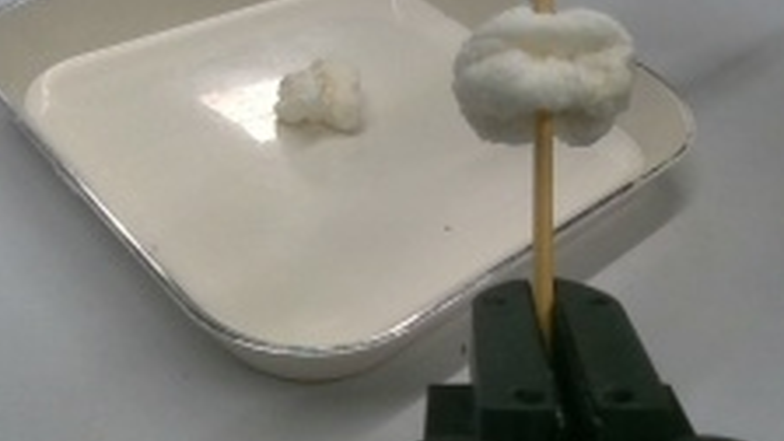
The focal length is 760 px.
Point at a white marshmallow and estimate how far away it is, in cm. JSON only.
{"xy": [544, 64], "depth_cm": 8.5}
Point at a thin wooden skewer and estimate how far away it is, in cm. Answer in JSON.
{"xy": [544, 124], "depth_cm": 8.8}
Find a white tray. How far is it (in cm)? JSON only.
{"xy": [320, 239], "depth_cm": 18.2}
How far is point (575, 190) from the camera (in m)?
0.21
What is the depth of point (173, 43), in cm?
22.8
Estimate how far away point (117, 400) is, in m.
0.15
